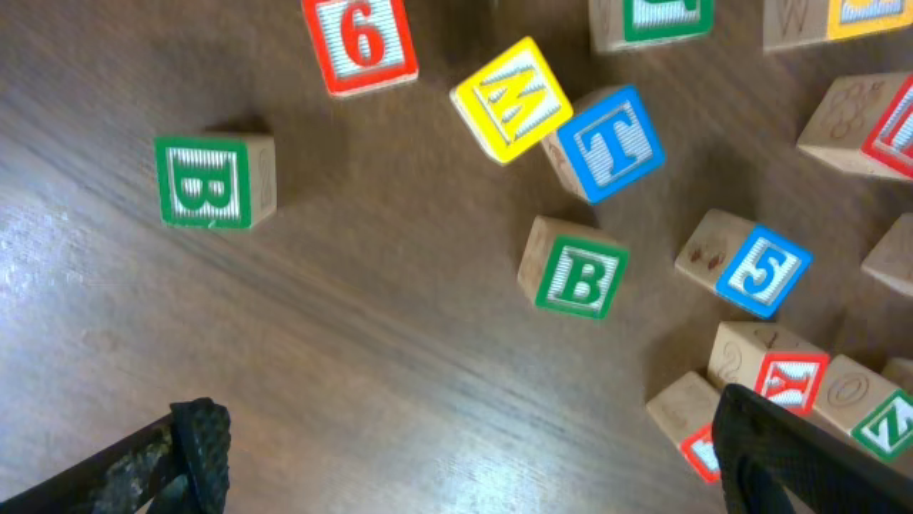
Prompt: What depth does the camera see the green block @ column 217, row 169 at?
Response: 15.2 centimetres.

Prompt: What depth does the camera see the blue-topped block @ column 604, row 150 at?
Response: 16.0 centimetres.

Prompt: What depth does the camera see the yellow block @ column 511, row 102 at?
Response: 15.3 centimetres.

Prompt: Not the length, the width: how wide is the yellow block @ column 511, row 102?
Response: 3.2 centimetres.

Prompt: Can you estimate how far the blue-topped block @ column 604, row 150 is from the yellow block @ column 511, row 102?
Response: 3.7 centimetres.

